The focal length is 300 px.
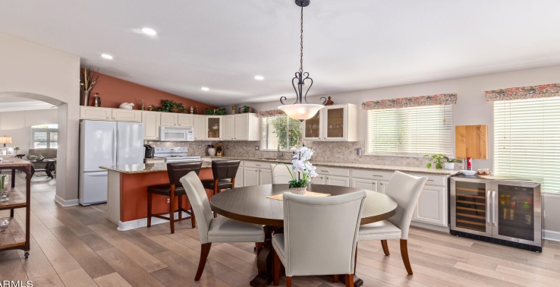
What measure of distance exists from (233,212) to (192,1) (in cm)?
208

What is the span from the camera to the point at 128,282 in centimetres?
249

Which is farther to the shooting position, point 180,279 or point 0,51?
point 0,51

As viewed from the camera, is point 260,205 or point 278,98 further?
point 278,98

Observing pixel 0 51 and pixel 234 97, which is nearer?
pixel 0 51

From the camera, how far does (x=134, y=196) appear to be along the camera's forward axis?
13.2 feet

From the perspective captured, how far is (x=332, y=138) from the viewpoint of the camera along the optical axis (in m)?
5.33

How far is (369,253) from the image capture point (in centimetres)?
321

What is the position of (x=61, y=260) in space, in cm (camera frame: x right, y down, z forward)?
(-209, 112, 290)

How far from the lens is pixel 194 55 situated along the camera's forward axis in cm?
434

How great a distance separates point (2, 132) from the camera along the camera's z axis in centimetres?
1060

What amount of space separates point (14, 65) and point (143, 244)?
146 inches

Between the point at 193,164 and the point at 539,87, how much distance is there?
433 centimetres

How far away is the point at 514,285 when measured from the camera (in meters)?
2.51

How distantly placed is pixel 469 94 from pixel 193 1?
372cm

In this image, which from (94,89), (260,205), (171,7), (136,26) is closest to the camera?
(260,205)

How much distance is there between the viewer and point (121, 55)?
477 cm

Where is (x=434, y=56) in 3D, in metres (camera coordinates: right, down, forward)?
(1.79, -1.01, 3.52)

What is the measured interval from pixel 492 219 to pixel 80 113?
21.3ft

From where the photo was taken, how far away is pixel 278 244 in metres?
2.20

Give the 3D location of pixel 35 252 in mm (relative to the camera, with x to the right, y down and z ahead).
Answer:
(-2506, 1113, 3089)

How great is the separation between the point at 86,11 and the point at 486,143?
520cm

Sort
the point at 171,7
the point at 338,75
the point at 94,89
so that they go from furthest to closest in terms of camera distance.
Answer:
the point at 94,89
the point at 338,75
the point at 171,7
